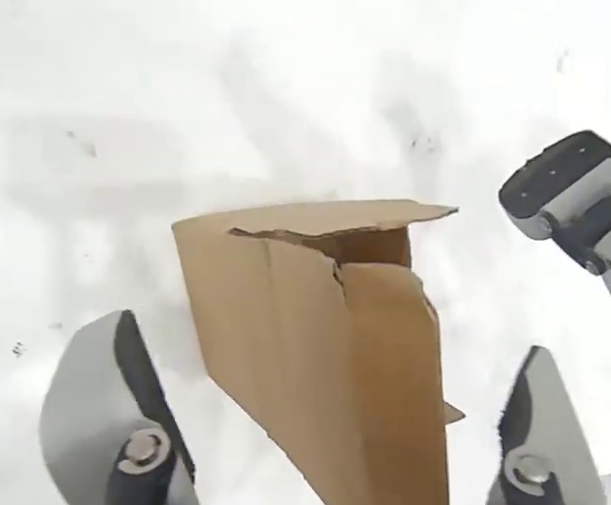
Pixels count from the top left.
Pixel column 280, row 88 is how far from the camera in inches? Reply in plain English.

The distance between the lens and pixel column 280, row 88 is 10.0 inches.

Verify: pixel column 317, row 169 has smaller depth from the camera than pixel column 452, row 149.

yes

Need to know if pixel column 554, row 421 is further from the camera than pixel column 449, row 94.

no

